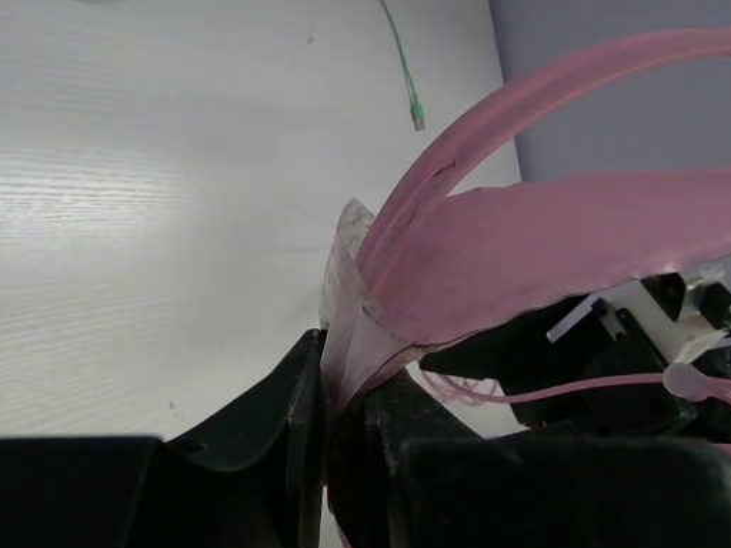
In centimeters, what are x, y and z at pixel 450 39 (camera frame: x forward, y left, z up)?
(79.5, -12.1, 33.4)

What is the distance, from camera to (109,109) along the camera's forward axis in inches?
15.43

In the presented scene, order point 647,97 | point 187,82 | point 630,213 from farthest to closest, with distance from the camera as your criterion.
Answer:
point 647,97, point 187,82, point 630,213

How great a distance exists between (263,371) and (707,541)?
44.8 cm

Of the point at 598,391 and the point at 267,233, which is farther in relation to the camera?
the point at 267,233

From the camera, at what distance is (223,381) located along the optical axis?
0.429 meters

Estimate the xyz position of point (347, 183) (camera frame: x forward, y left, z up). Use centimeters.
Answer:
(57.7, 1.8, 9.3)

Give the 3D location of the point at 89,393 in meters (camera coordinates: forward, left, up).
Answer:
(0.353, 0.176, -0.076)

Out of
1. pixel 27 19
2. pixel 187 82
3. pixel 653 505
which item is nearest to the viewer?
pixel 653 505

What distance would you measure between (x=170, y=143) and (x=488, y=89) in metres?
0.588

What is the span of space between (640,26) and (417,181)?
33.10 inches

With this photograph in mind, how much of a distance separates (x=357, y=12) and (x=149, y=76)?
303 millimetres

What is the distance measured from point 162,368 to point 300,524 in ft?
1.132

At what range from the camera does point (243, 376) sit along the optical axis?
0.444 meters

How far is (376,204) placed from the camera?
1.992ft

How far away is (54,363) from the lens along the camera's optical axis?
0.340m

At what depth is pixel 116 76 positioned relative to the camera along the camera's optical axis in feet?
1.311

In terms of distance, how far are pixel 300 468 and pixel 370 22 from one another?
65.8 cm

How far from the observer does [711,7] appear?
73.4 cm

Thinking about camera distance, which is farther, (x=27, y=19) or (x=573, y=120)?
(x=573, y=120)

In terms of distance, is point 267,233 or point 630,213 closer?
point 630,213

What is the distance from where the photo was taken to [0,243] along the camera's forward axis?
1.074 feet

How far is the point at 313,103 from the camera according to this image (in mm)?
554
